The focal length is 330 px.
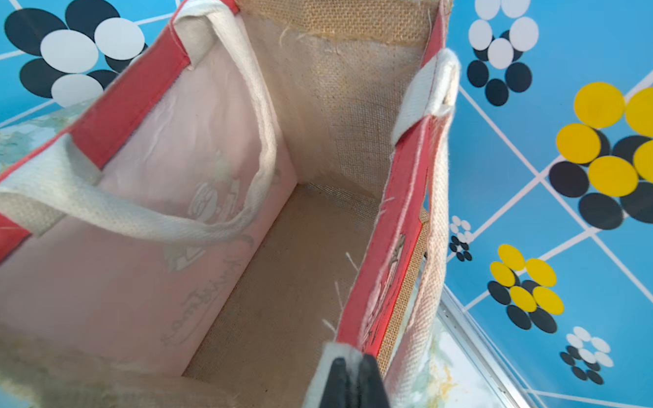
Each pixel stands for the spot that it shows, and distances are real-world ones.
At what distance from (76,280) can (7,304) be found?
28mm

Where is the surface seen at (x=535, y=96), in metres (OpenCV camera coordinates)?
(0.153, -0.073, 0.233)

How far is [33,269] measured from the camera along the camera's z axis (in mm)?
167

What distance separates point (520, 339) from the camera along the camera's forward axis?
0.356 meters

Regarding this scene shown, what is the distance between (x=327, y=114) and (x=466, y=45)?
126 mm

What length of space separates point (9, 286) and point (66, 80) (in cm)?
39.1

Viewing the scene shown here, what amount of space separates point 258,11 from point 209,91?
59mm

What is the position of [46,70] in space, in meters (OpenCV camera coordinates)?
(-0.353, -0.159, 0.422)

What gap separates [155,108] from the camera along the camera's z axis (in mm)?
198

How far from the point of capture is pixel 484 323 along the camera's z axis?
0.394 metres

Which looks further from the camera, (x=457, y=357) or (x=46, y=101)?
(x=46, y=101)

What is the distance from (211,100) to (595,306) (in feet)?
1.101

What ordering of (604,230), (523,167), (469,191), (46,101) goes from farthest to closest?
1. (46,101)
2. (469,191)
3. (523,167)
4. (604,230)

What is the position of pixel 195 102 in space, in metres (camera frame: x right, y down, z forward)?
(-0.087, -0.064, 0.220)

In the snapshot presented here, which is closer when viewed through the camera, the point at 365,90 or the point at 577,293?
the point at 365,90

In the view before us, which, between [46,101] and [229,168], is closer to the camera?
[229,168]

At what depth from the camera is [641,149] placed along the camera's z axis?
194mm

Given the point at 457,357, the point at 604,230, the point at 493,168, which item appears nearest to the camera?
the point at 604,230

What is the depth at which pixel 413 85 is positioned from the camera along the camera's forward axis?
0.147 meters

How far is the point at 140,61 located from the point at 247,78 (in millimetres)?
69

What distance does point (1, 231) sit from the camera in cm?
15.3

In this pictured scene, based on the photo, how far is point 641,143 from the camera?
19.2 centimetres

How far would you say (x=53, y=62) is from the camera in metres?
0.418
